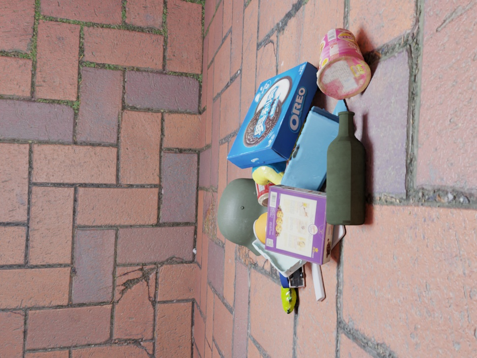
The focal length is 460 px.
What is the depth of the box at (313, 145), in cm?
99.0
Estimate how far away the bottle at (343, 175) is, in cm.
83.8
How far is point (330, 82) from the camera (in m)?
0.920
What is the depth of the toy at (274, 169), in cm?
113.9
